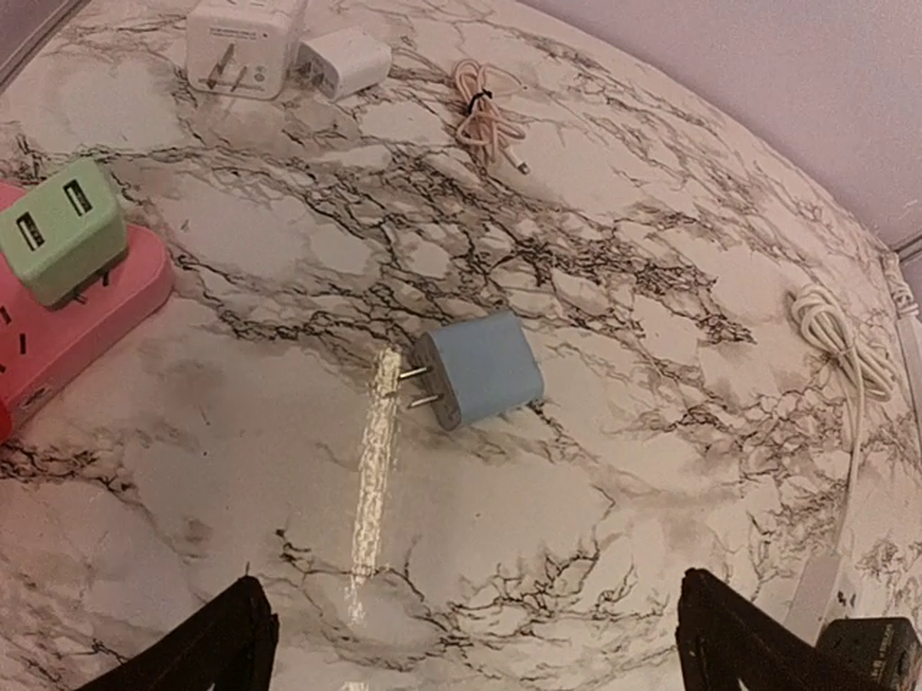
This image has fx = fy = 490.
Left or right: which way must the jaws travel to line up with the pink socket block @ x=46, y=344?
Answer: Left
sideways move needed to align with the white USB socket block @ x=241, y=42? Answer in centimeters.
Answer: Left: 11.9 cm
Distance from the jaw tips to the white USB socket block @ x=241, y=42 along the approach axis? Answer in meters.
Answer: 0.182 m
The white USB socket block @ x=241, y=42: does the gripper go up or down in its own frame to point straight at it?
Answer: Up
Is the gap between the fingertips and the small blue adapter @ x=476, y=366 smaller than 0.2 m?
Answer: Yes
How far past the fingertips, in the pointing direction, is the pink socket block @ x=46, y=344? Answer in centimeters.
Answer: 5.7 cm
